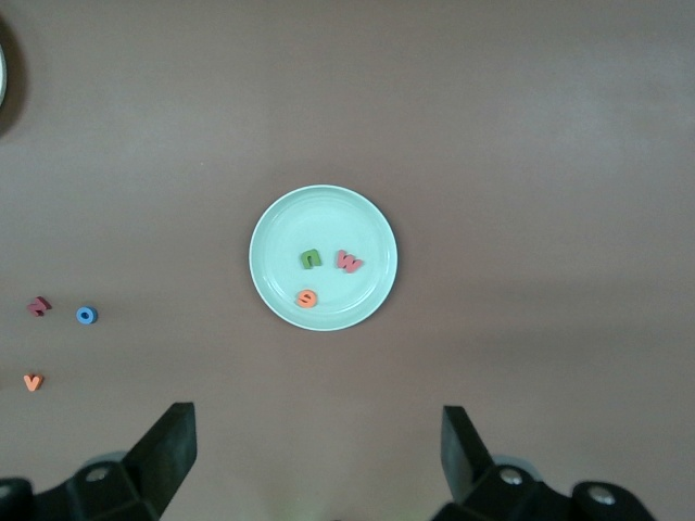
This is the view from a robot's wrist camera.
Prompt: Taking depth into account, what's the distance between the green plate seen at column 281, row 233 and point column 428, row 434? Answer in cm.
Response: 37 cm

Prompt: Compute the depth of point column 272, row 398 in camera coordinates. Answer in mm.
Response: 626 mm

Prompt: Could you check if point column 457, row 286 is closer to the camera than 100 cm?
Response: yes

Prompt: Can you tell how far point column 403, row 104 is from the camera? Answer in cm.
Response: 55 cm

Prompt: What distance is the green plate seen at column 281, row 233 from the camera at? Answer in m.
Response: 0.58 m

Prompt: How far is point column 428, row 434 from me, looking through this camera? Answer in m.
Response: 0.63 m

